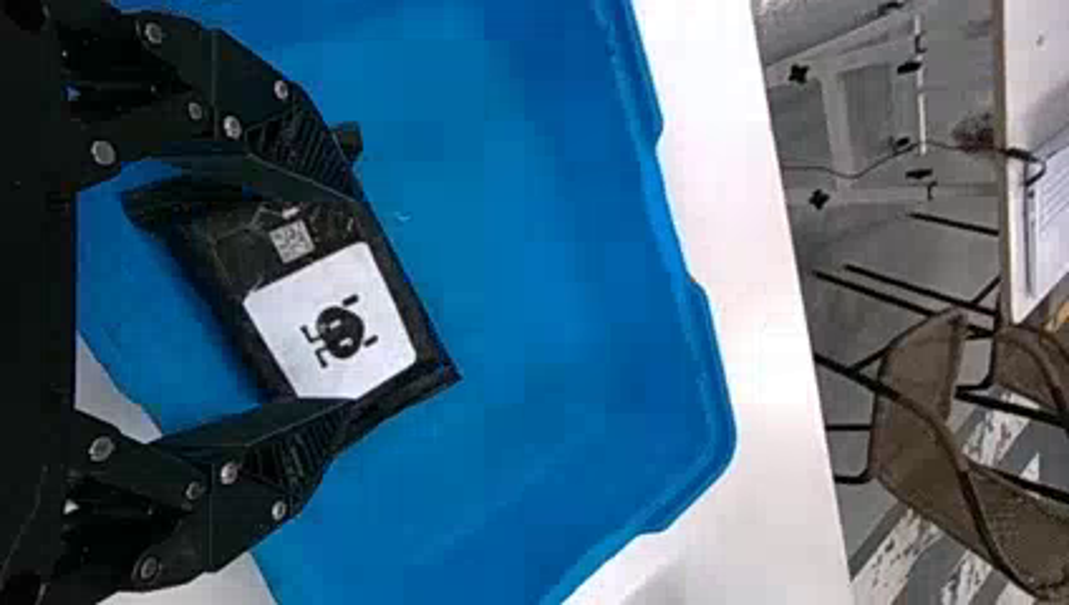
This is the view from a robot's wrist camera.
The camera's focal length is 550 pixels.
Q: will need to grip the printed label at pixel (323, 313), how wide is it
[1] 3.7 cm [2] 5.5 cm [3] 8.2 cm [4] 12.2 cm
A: 2
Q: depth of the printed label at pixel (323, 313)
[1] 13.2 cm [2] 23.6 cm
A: 2
